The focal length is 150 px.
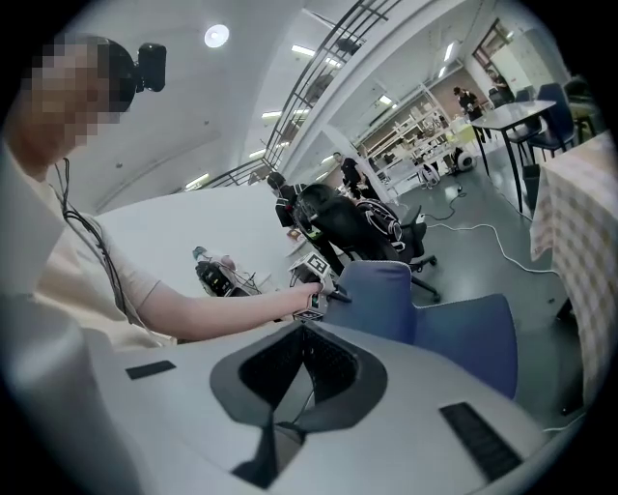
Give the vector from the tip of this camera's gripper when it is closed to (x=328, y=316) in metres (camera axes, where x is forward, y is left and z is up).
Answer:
(0.255, -0.071, -0.121)

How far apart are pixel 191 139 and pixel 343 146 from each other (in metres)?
4.679

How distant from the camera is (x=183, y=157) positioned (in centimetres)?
364.1

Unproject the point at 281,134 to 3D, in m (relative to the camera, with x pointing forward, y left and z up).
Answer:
(3.632, 0.674, 3.411)

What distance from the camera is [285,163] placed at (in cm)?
414.1

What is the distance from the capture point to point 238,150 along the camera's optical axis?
15.461ft

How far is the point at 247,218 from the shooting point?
7.379 feet

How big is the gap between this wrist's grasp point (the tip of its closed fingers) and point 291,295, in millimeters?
224

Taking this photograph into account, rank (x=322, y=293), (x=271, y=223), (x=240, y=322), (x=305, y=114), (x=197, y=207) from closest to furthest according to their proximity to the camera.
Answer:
(x=240, y=322) < (x=322, y=293) < (x=197, y=207) < (x=271, y=223) < (x=305, y=114)

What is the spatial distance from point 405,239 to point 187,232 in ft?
7.951

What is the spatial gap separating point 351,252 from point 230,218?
1921 millimetres

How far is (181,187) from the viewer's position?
4510 millimetres

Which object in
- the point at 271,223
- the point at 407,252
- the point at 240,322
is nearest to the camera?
the point at 240,322

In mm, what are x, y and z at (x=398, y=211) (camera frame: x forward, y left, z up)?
(2390, -1743, 725)

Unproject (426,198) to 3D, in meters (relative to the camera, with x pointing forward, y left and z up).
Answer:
(1.949, -2.038, 0.864)

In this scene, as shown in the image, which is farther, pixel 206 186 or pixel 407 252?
pixel 206 186

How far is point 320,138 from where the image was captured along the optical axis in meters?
3.234

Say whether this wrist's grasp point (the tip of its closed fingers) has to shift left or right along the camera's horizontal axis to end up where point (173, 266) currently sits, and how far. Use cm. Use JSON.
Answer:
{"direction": "left", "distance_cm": 161.1}

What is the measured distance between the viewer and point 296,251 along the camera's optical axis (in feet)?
7.196

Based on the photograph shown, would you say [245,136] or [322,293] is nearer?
[322,293]

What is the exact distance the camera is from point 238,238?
6.688 ft

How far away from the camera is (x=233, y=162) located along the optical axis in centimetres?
515.1

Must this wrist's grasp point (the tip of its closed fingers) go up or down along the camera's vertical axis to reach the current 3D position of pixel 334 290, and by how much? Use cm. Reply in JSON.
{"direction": "down", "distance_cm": 5.4}

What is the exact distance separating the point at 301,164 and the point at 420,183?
11.126 feet

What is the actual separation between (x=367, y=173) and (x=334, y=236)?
9.092ft

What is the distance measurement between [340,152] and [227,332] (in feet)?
12.311

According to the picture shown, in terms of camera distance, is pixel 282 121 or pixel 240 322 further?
pixel 282 121
